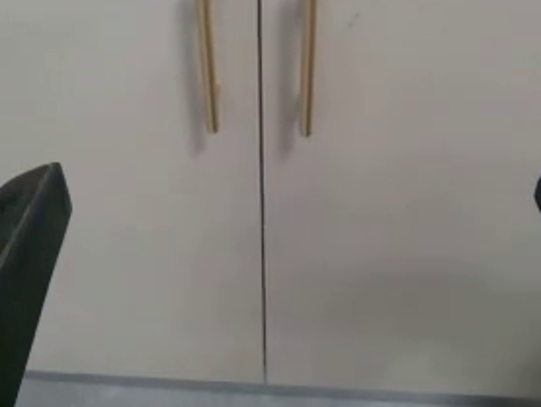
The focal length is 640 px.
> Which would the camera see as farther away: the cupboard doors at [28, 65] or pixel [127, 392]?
Pixel [127, 392].
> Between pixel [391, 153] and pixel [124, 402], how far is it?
60.7 centimeters.
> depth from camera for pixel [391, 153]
58.7 centimeters.
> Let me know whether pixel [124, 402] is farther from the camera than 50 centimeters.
Yep.
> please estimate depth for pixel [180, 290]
73.8 centimeters.
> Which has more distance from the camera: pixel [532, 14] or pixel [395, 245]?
Pixel [395, 245].
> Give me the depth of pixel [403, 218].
64.2 centimeters.
